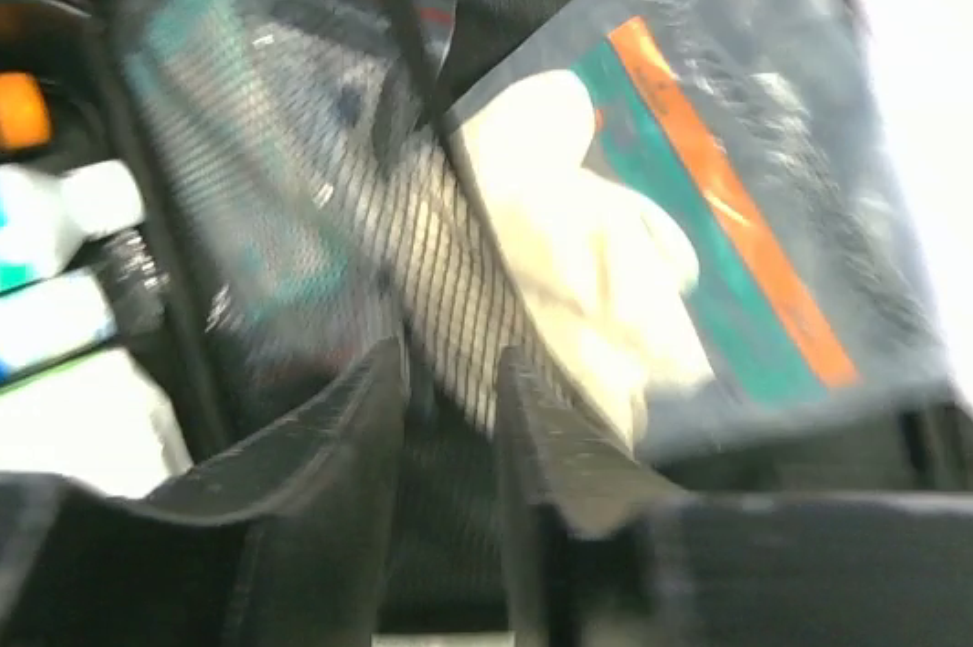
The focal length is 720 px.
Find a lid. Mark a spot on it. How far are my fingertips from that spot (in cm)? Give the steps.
Where the fingertips would meet: at (448, 360), depth ~ 14.9 cm
Lid: at (22, 125), depth ~ 27.4 cm
Ahead = object depth - fingertip depth = 27.4 - 14.9 = 12.5 cm
Right of the fingertips ~ -16.9 cm
Down from the fingertips ~ -7.6 cm
Distance = sqrt(ahead**2 + right**2 + down**2) = sqrt(12.5**2 + (-16.9)**2 + (-7.6)**2) = 22.4 cm
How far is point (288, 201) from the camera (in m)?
0.190
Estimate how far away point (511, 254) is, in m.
0.161
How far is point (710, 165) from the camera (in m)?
0.138
